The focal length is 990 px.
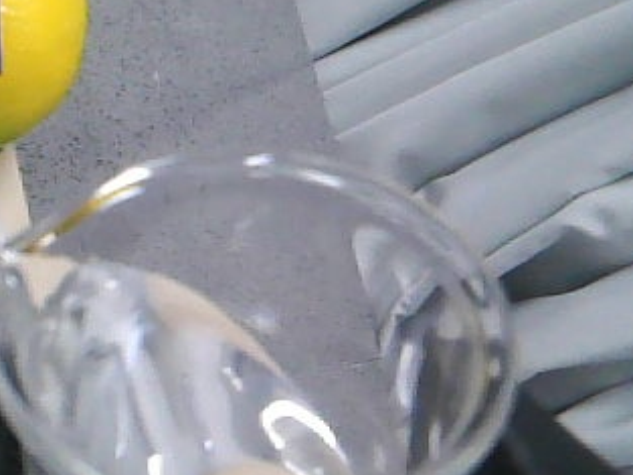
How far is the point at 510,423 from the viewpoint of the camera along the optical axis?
0.097 meters

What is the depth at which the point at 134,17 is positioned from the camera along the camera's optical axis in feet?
1.558

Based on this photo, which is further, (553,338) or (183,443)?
(553,338)

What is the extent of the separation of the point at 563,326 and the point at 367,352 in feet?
1.521

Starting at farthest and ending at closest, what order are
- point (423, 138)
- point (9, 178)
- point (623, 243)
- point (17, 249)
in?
point (423, 138) → point (623, 243) → point (9, 178) → point (17, 249)

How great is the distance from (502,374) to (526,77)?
50.0 centimetres

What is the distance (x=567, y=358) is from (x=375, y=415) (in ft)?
1.493

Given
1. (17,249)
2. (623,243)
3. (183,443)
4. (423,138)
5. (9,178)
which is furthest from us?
(423,138)

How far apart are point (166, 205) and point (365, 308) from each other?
0.087 ft

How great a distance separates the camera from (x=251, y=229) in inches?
4.44

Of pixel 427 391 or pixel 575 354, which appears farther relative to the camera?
pixel 575 354

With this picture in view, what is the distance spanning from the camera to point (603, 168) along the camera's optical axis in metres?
0.550

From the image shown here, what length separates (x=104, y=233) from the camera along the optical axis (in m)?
0.107

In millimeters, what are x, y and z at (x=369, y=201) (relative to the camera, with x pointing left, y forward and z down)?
(-6, 109, -4)

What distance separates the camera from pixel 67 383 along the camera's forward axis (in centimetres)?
10.7

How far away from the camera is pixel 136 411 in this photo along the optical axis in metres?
0.117

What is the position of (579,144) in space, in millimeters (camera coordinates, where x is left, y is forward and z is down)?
(-147, 565, -53)

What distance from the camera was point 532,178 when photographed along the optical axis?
0.577 m

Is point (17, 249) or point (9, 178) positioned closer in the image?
point (17, 249)

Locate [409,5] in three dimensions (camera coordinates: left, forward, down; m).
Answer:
(-0.061, 0.641, -0.152)

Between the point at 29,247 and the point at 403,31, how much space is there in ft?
1.840

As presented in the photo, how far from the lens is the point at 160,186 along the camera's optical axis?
10.6cm
